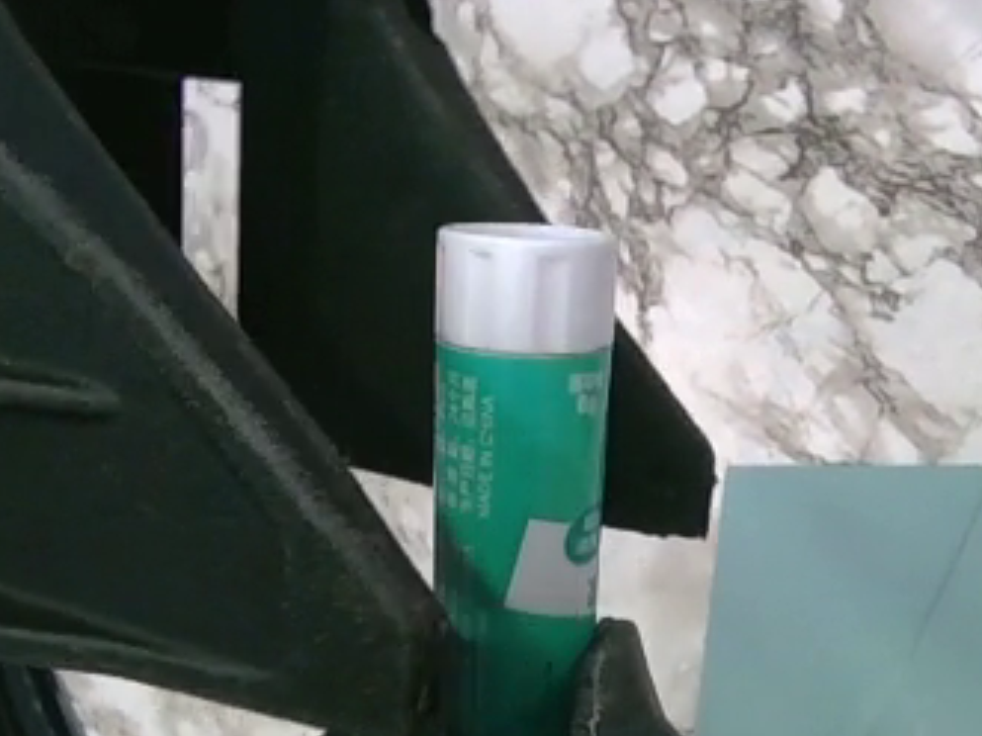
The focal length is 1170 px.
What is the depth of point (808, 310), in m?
0.41
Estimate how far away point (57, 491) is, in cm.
10.2
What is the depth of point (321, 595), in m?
0.10
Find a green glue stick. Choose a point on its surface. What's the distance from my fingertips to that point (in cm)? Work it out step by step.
Where the fingertips would meet: pixel (539, 645), depth ≈ 14.9 cm
Green glue stick: pixel (526, 292), depth ≈ 11.7 cm
Ahead = object depth - fingertip depth = 11.7 - 14.9 = -3.2 cm
Right of the fingertips ≈ 0.0 cm
Down from the fingertips ≈ -3.9 cm
Distance = √(ahead² + right² + down²) = √((-3.2)² + 0.0² + (-3.9)²) = 5.0 cm
